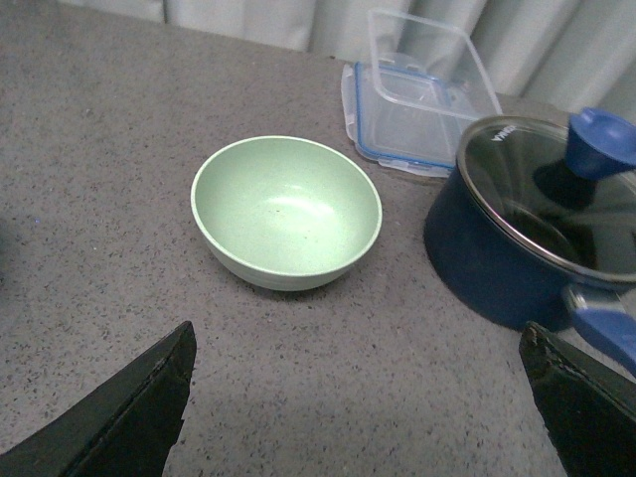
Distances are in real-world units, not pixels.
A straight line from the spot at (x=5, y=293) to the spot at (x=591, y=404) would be 31.9 centimetres long.
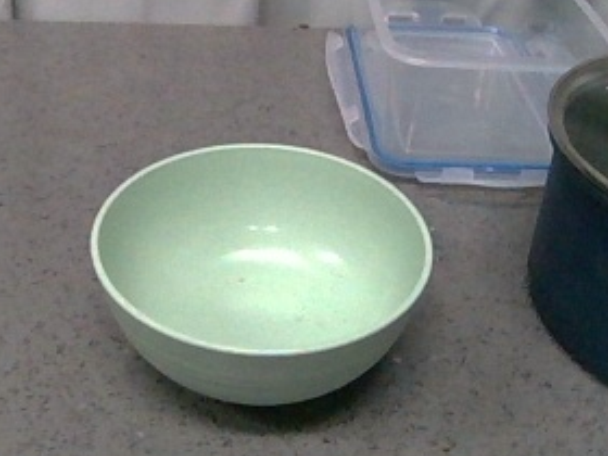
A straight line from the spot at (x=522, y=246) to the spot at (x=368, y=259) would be 10.5 centimetres long.
